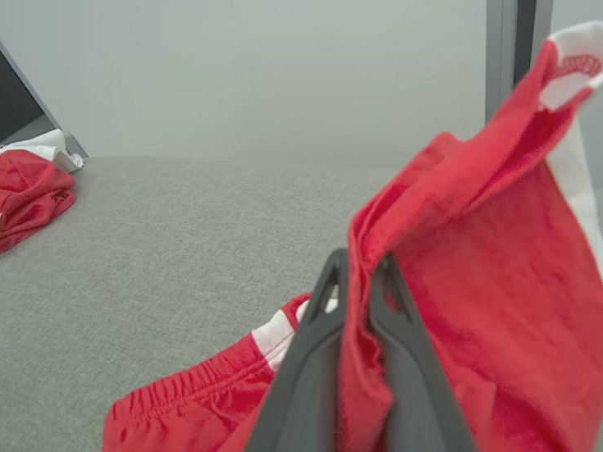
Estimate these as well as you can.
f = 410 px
* **the surface at x=216, y=312 vs the surface at x=63, y=316 closest:** surface at x=216, y=312
* **closer to viewer the surface at x=126, y=385 vs the surface at x=394, y=15:** surface at x=126, y=385
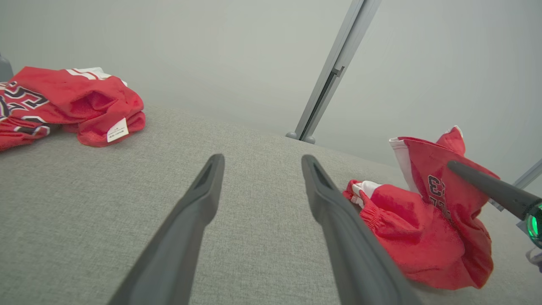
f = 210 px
* **the surface at x=118, y=151 vs the surface at x=134, y=44 closest:** surface at x=118, y=151
* **closer to viewer the surface at x=331, y=15 vs the surface at x=360, y=153:** surface at x=331, y=15
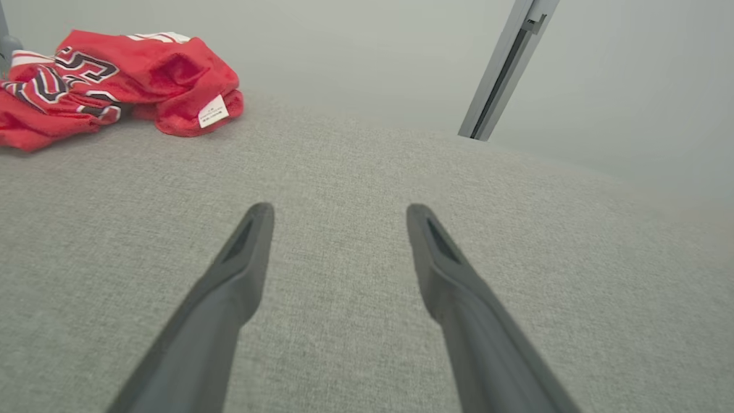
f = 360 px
* **the surface at x=534, y=325 vs the surface at x=454, y=218 closest:** surface at x=534, y=325
* **closer to viewer the surface at x=74, y=23 vs the surface at x=435, y=379:** surface at x=435, y=379
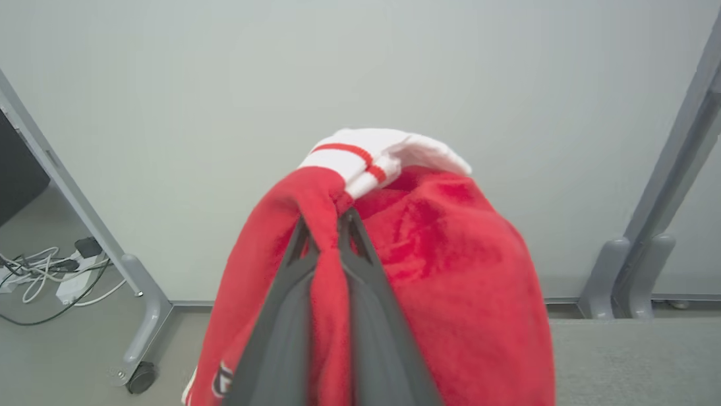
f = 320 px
* **the surface at x=225, y=58 vs the surface at x=621, y=199 closest:** surface at x=225, y=58
* **closer to viewer the surface at x=138, y=193 vs the surface at x=352, y=32:** surface at x=352, y=32
